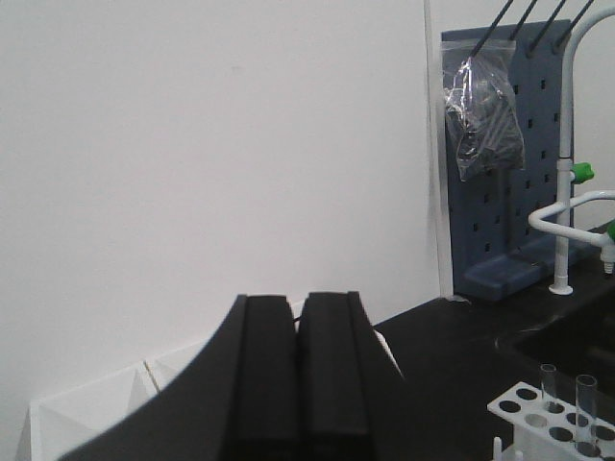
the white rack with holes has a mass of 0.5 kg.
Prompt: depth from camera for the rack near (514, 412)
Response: 55.6 centimeters

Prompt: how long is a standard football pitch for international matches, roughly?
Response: it's roughly 100 to 110 metres long.

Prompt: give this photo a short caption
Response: gripper over a lab bench

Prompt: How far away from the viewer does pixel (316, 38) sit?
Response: 78.7 centimeters

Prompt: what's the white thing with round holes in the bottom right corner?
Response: a test tube rack

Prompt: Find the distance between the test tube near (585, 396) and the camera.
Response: 46.9 centimeters

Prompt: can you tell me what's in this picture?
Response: a dark gripper reaches over a black lab bench with white bins on the left, a white holder with glass tubes at the lower right, and a blue pegboard and white tap behind it.

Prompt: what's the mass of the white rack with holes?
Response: it's 0.5 kg.

